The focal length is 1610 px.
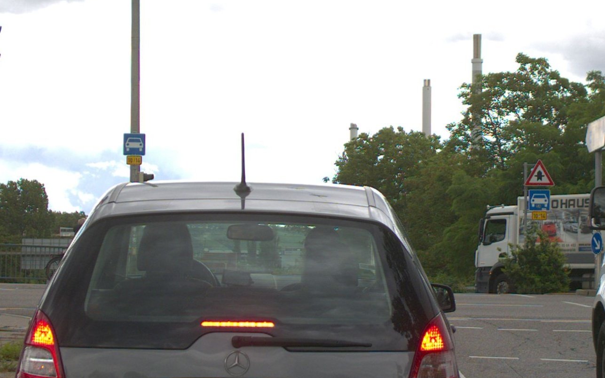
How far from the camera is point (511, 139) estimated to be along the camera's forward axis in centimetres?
7560

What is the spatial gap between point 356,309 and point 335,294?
41 centimetres

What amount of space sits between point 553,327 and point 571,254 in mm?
25123

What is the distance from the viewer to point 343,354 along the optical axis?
554 centimetres

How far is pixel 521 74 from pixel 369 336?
6948 cm

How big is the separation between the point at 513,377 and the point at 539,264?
3120 centimetres

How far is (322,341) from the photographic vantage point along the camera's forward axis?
5.53 m

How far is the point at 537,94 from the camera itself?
254 feet

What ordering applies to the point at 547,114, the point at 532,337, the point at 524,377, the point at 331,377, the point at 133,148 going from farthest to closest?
1. the point at 547,114
2. the point at 133,148
3. the point at 532,337
4. the point at 524,377
5. the point at 331,377

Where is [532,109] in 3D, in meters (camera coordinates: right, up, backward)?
(10.67, 3.65, -74.70)

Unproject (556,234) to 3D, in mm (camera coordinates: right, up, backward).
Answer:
(7723, -1379, -48857)

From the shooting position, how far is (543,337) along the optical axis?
19015 mm

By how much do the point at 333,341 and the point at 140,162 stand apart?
38428mm

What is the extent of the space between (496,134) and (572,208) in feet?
89.8

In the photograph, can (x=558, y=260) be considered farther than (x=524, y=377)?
Yes

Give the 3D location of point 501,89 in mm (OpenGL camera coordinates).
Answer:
(9149, 4524, -73947)

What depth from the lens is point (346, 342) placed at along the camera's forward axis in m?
5.54

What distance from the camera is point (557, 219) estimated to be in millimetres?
45119

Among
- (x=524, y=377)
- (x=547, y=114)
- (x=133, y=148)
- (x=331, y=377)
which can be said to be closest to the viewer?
(x=331, y=377)

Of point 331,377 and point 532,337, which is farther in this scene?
point 532,337

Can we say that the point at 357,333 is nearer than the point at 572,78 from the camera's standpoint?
Yes

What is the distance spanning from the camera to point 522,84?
7385 centimetres

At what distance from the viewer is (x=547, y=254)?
1766 inches
